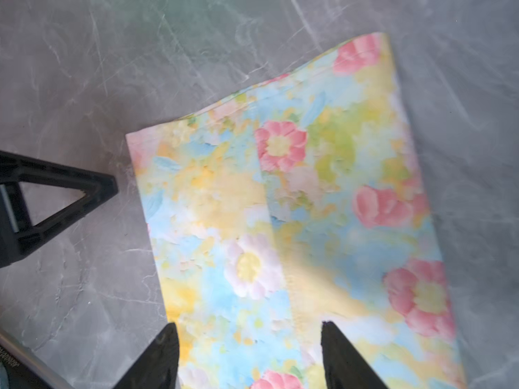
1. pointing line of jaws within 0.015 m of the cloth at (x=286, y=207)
no
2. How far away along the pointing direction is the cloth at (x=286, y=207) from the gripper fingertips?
10.3 cm
